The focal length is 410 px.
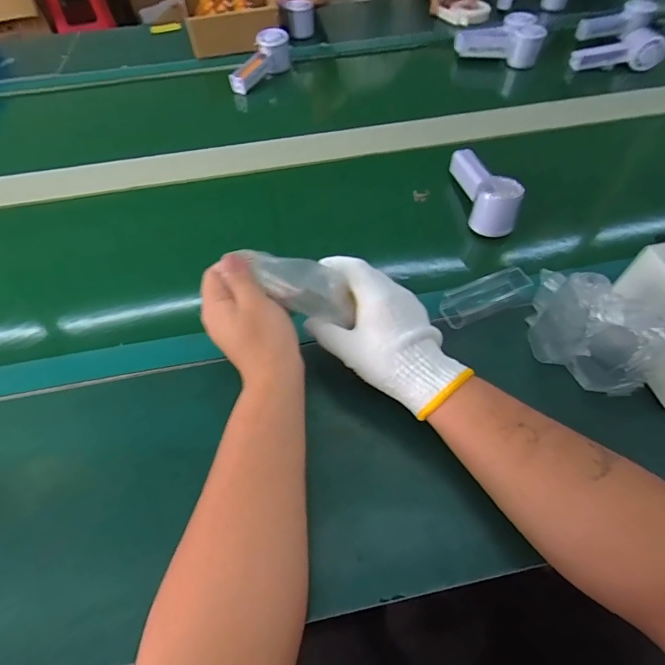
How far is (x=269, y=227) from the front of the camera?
737 mm

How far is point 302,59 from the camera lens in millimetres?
930

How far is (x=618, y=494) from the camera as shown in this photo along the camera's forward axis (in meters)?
0.30

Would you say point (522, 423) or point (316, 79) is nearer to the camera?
point (522, 423)

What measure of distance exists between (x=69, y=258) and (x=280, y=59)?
550 mm

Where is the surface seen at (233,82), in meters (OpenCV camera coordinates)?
(-0.186, -0.470, 0.775)

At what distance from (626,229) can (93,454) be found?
82.9cm

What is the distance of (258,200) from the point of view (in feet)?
2.38

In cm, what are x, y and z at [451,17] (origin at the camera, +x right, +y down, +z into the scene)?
(25.7, -68.1, 88.8)

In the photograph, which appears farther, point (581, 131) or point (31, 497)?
point (581, 131)

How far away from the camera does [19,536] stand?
1.445 ft

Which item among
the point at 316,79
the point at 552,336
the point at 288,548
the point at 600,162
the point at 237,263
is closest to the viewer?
the point at 288,548

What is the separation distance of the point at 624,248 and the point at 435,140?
59.2 cm

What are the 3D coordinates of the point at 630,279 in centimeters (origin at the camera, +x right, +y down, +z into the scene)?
(29.7, -5.2, 40.9)

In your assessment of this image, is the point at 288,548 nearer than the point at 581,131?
Yes

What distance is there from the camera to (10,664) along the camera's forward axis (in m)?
0.38

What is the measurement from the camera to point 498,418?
0.34 metres

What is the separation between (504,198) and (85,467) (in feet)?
2.00

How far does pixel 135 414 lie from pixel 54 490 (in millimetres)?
117

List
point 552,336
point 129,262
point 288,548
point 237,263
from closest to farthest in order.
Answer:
point 288,548
point 237,263
point 552,336
point 129,262

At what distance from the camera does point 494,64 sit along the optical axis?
33.12 inches

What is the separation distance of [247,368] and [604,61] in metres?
0.90

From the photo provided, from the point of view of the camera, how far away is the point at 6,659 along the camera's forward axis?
1.240 ft
